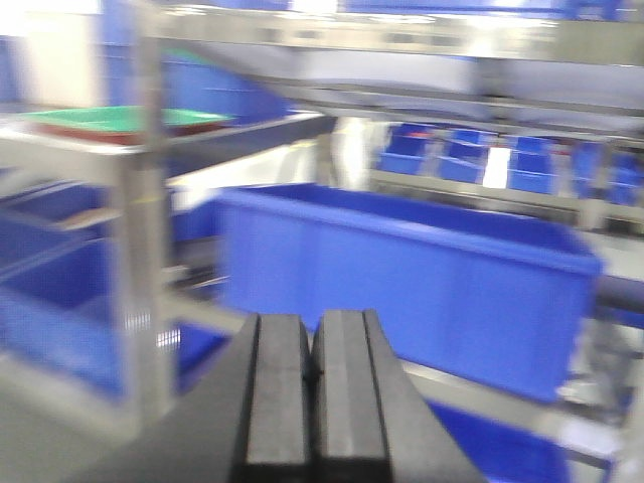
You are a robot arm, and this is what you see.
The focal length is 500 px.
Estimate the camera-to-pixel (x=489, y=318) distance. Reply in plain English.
Depth: 55.8 cm.
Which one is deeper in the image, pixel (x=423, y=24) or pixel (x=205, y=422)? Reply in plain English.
Pixel (x=423, y=24) is the more distant one.
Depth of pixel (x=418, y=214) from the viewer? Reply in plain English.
It's roughly 86.7 cm from the lens.
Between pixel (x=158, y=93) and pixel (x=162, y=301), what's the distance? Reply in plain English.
That's roughly 32.0 cm.
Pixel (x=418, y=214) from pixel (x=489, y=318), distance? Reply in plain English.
About 33.1 cm, straight-line.
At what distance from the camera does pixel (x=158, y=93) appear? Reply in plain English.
It's about 73.1 cm away.
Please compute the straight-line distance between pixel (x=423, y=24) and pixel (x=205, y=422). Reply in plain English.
54.3 cm
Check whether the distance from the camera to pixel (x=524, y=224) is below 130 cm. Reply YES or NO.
YES
